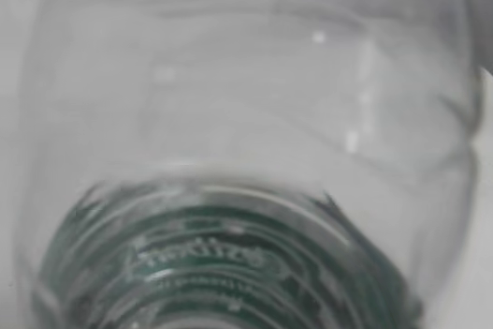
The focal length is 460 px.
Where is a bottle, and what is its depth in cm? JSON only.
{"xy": [242, 157], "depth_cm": 29.0}
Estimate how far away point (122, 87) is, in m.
0.36
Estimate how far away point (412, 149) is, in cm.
30.7
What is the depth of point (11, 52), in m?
0.44
